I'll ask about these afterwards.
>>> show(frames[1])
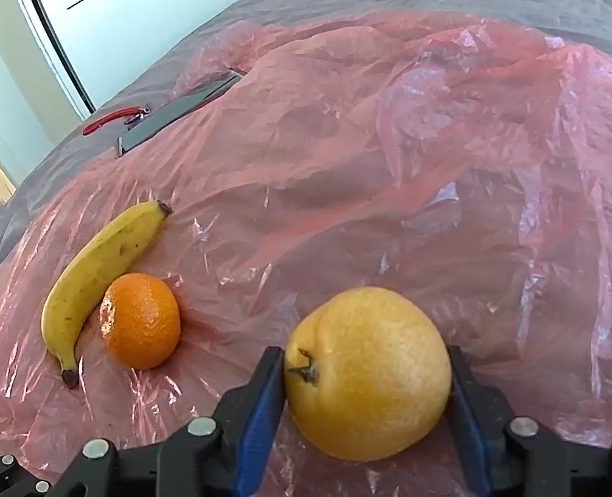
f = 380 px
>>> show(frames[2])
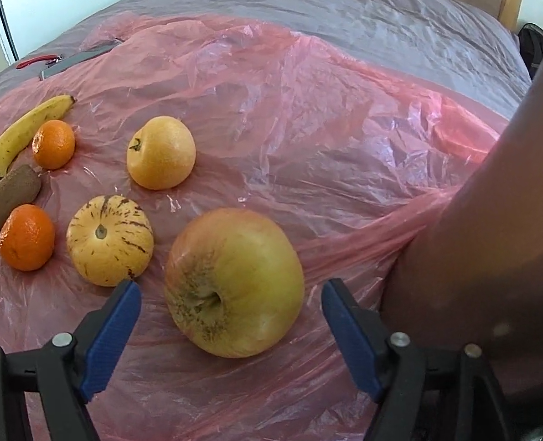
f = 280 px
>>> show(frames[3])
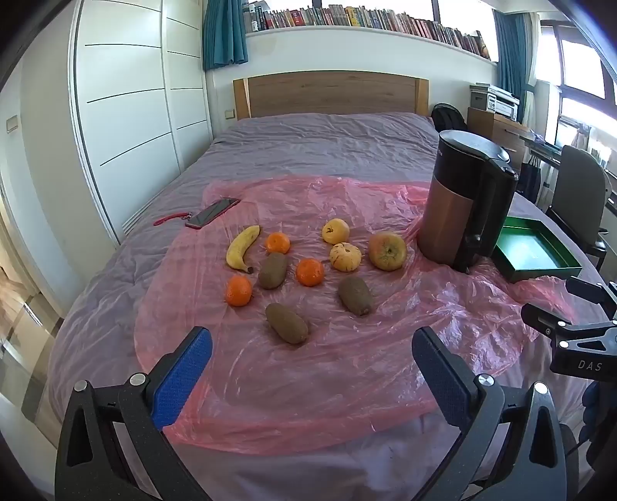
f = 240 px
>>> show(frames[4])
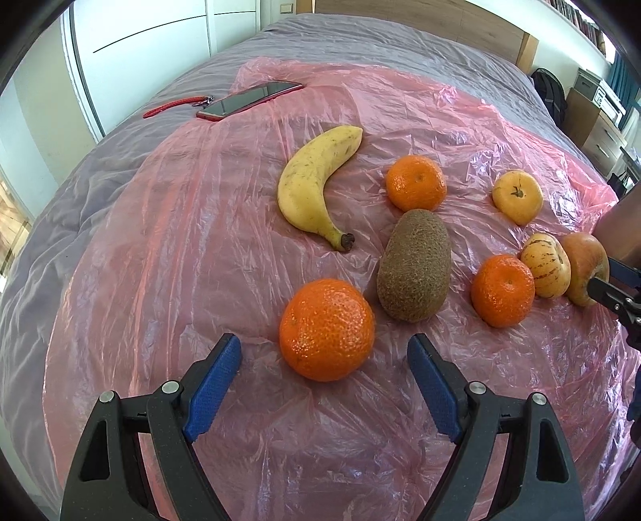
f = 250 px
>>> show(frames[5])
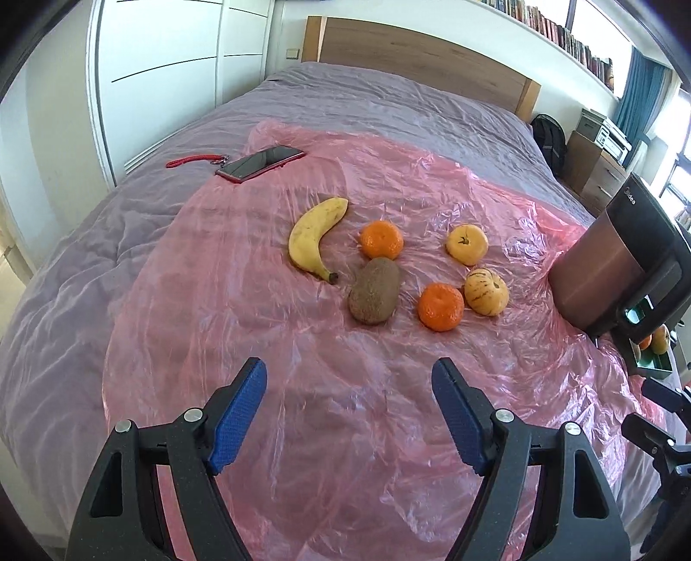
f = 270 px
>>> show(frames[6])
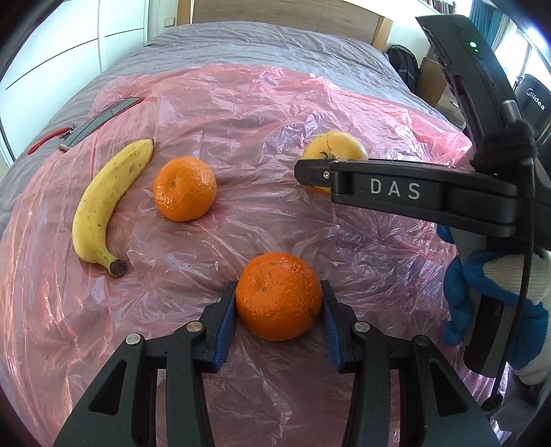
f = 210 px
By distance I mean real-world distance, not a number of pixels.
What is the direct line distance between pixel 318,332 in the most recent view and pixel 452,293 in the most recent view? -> 8.2 cm
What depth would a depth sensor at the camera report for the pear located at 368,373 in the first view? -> 8.5 cm
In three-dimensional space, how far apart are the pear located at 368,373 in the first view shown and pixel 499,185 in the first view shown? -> 10.0 cm
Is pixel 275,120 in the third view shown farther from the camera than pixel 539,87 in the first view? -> yes
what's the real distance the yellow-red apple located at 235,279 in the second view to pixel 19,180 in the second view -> 19.7 cm
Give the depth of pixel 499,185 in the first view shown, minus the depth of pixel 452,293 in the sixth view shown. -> 5.4 cm
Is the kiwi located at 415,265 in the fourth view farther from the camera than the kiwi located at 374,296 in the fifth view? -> no
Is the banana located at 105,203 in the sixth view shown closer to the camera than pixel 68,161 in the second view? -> yes
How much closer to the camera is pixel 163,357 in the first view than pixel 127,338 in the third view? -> 13.5 cm
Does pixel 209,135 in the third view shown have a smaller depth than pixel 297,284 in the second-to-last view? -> no
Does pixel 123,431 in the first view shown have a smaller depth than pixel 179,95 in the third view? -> yes
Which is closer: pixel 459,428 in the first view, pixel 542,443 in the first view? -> pixel 542,443 in the first view
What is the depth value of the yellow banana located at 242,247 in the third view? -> 44.1 cm
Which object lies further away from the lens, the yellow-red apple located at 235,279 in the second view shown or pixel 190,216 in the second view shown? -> pixel 190,216 in the second view shown
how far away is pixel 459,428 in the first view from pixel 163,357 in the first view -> 12.9 cm
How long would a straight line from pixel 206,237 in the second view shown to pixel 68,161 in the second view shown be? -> 17.2 cm
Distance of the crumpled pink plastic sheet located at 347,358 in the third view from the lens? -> 26.1 cm
